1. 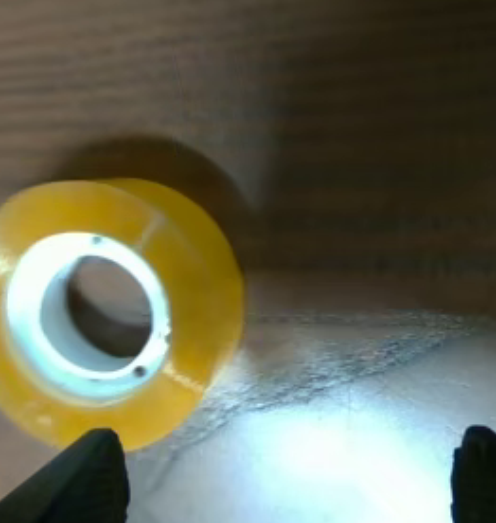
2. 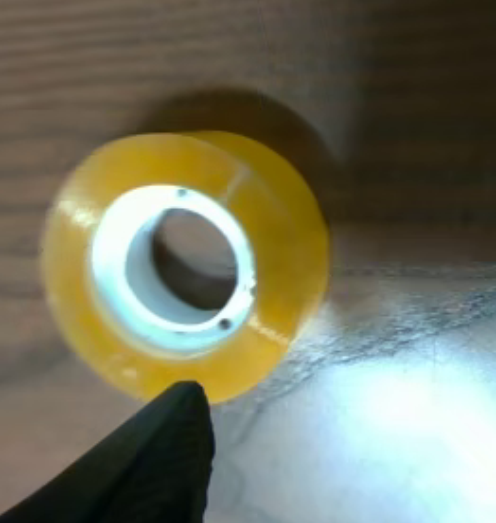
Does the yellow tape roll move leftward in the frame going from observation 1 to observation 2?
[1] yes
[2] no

[2] no

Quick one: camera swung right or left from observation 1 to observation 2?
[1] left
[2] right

[1] left

